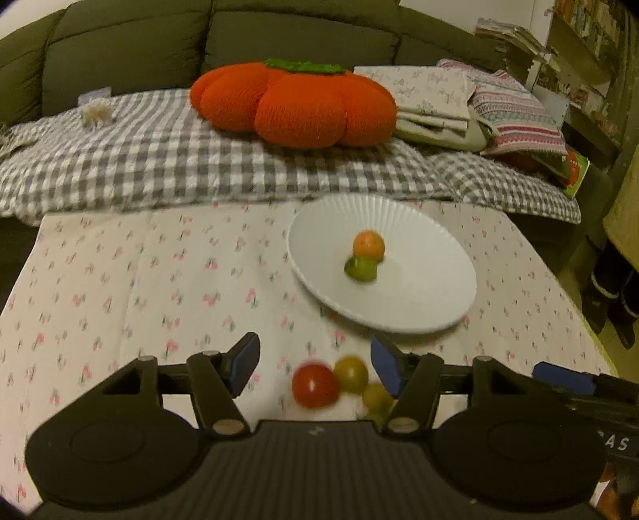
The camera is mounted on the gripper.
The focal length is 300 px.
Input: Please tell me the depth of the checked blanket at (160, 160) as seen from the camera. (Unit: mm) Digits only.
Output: 350
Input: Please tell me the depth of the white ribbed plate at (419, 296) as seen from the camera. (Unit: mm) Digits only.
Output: 303
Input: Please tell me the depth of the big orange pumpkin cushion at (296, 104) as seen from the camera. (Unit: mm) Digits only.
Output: 351
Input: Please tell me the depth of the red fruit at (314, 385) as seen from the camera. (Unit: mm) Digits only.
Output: 203
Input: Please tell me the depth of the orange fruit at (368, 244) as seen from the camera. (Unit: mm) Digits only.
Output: 323
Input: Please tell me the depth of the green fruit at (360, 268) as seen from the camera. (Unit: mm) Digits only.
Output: 308
